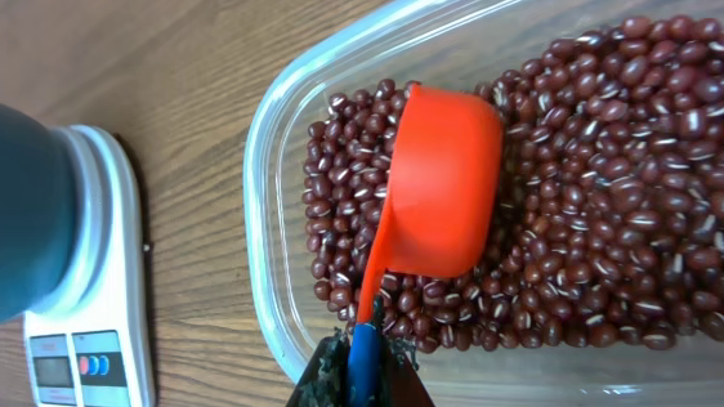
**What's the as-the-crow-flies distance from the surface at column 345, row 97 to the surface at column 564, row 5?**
Approx. 9.6cm.

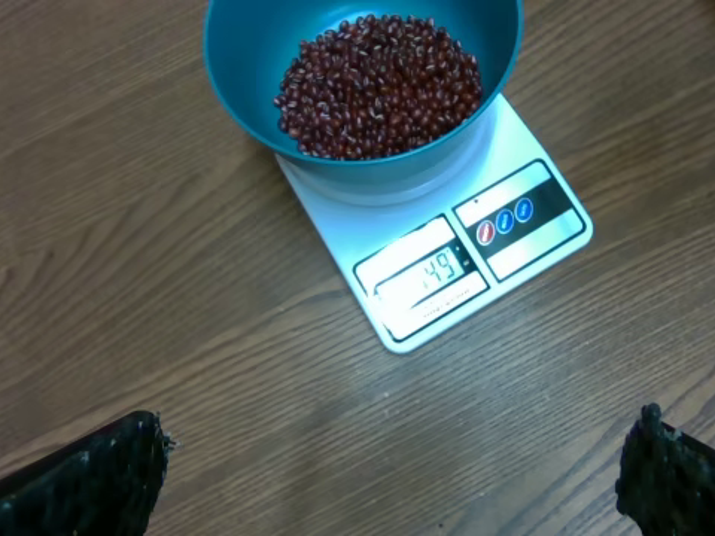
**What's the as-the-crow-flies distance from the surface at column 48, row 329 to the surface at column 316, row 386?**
Approx. 19.4cm.

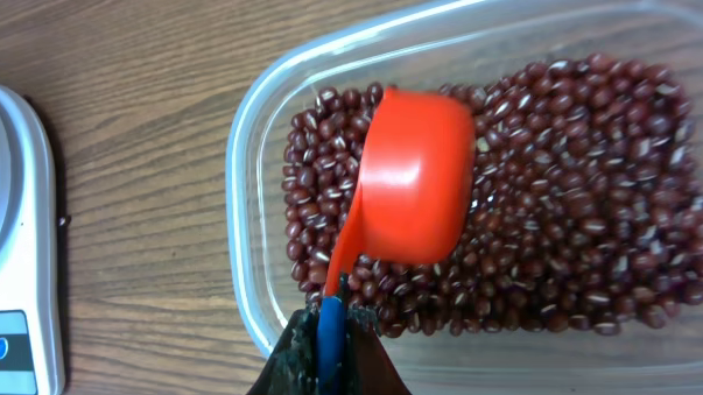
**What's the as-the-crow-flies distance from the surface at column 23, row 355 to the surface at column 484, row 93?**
Approx. 30.3cm.

